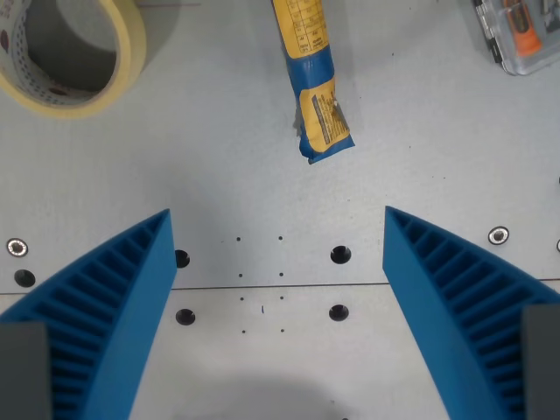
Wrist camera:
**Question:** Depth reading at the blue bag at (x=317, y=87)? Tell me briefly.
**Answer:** Roughly 367 mm from the viewpoint.

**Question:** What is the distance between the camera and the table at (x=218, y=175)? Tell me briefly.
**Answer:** It's roughly 429 mm from the lens.

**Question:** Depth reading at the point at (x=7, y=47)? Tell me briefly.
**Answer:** I'd say 349 mm.

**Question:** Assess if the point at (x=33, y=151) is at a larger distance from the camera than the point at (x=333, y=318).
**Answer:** no

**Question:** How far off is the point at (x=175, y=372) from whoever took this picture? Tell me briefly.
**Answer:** Depth: 509 mm.

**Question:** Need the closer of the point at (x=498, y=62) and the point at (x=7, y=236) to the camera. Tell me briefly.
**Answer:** That would be the point at (x=498, y=62).

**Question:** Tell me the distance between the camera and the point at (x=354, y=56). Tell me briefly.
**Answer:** About 391 mm from the camera.

